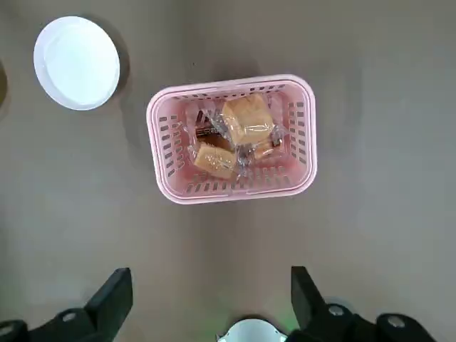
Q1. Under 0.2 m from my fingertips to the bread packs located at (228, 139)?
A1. No.

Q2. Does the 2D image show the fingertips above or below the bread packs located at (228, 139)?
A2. Below.

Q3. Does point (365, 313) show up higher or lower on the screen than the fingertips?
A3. Lower.

